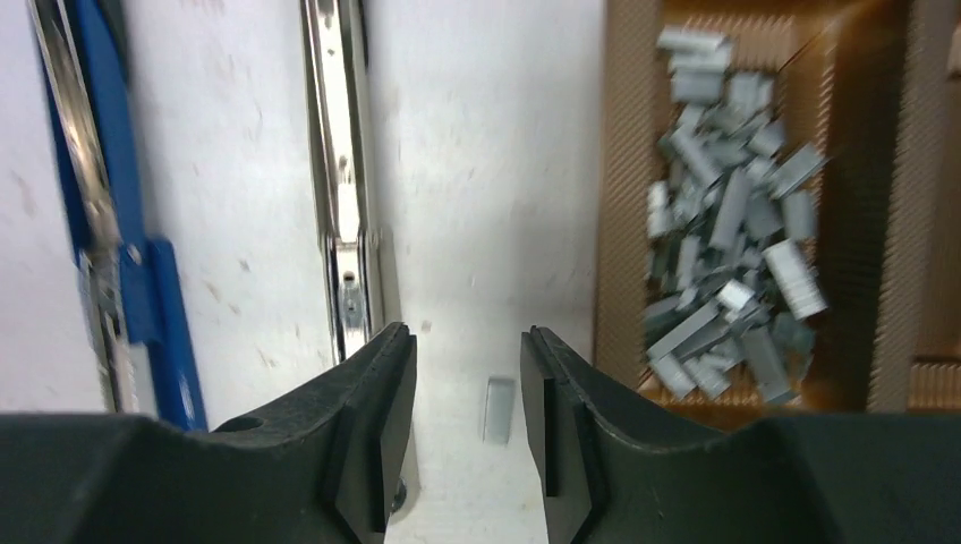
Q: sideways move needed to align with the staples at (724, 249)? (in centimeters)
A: Roughly 11.7 centimeters right for the staples at (724, 249).
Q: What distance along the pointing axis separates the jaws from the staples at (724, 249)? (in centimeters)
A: Close to 7.0 centimeters.
